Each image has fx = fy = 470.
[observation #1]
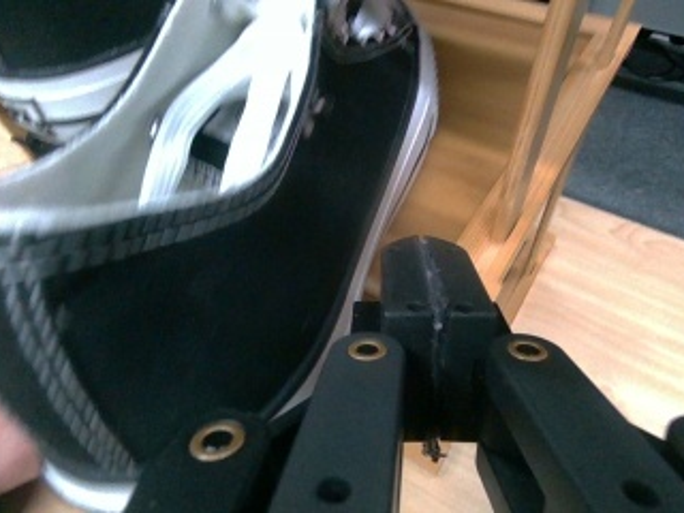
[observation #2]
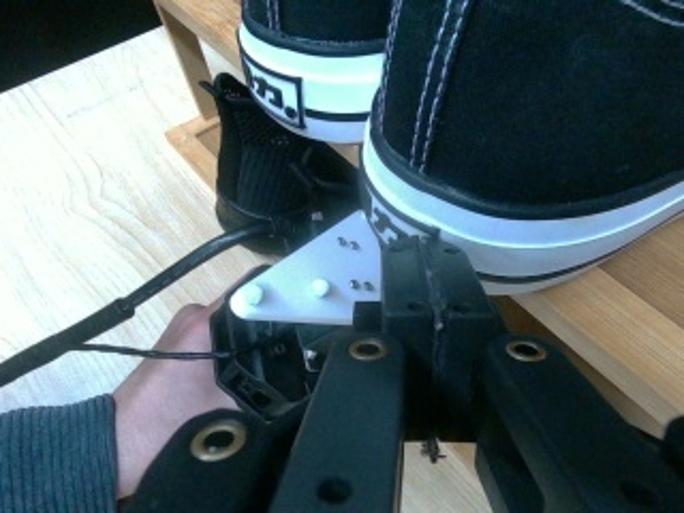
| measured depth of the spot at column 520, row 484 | 3 in |
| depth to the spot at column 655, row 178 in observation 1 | 48 in |
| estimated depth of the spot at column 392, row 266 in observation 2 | 4 in |
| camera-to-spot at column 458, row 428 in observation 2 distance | 3 in |
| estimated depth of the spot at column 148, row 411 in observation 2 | 9 in |
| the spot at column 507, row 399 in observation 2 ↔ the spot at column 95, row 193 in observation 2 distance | 16 in |
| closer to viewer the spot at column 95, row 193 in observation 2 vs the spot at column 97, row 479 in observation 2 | the spot at column 97, row 479 in observation 2 |
